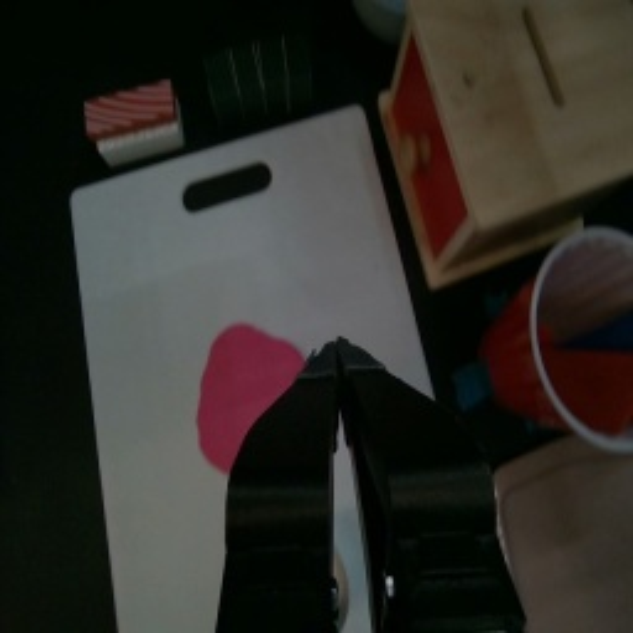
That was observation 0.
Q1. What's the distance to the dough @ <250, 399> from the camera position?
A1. 30.3 cm

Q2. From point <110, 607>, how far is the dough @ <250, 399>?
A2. 14.8 cm

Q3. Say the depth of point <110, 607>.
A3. 27.6 cm

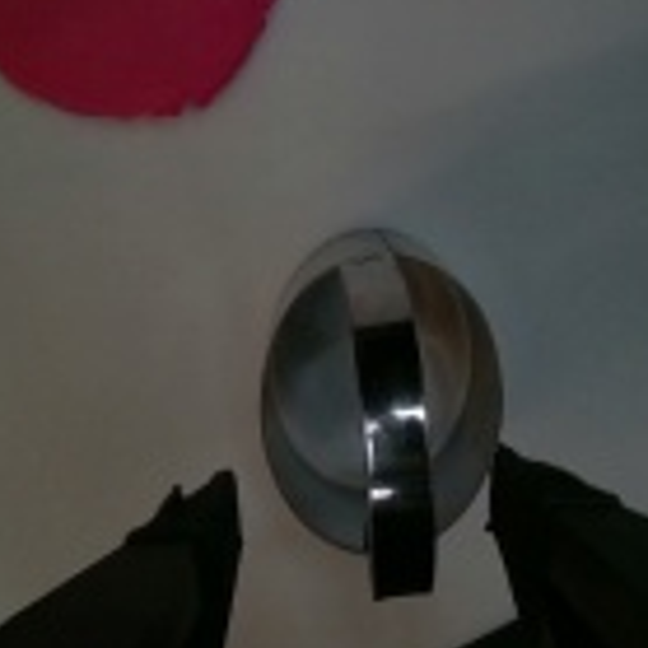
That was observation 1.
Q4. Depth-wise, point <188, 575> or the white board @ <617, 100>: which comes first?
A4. point <188, 575>

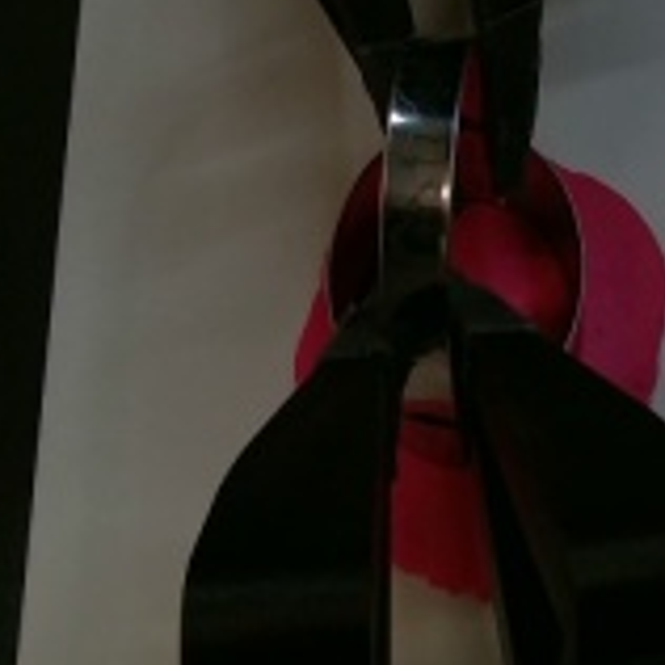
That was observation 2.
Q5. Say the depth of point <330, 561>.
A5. 7.5 cm

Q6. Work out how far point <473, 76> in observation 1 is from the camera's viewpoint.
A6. 17.8 cm

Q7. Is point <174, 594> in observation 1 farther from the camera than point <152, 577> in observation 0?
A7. no

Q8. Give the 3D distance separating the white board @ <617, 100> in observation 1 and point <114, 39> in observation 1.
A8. 12.0 cm

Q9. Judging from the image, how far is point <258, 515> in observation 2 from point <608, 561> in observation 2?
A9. 4.1 cm

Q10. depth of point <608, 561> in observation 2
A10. 7.0 cm

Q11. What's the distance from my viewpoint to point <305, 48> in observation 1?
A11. 17.5 cm

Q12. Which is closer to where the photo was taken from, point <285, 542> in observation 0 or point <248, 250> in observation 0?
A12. point <285, 542> in observation 0

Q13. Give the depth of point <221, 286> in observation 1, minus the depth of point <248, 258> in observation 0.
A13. -13.8 cm

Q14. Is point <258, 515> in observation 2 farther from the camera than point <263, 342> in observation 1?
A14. no

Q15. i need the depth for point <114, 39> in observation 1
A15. 17.1 cm

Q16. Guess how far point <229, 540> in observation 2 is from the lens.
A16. 7.9 cm

